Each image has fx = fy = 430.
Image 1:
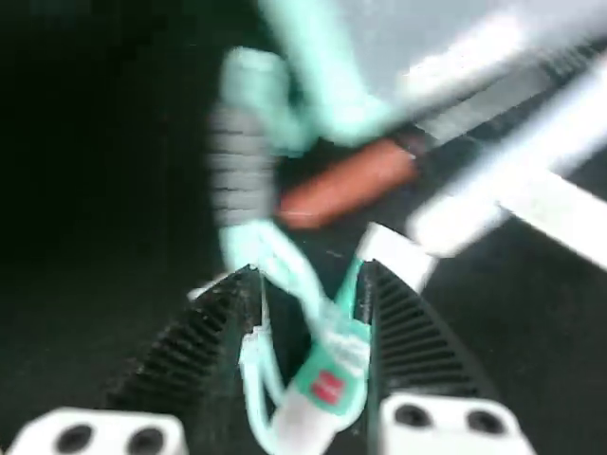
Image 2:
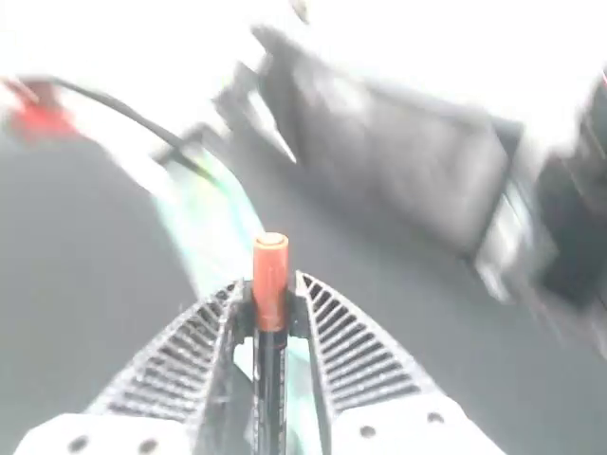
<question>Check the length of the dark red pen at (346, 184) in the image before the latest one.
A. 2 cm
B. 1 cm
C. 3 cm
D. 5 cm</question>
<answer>D.</answer>
